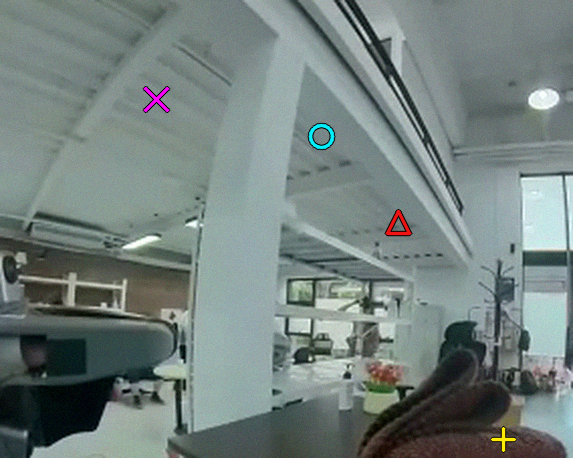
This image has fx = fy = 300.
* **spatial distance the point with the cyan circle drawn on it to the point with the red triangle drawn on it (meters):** 2.2
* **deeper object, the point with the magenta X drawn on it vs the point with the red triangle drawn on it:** point with the red triangle drawn on it
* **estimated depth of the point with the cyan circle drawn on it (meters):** 2.7
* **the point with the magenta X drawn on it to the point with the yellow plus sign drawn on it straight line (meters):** 3.0
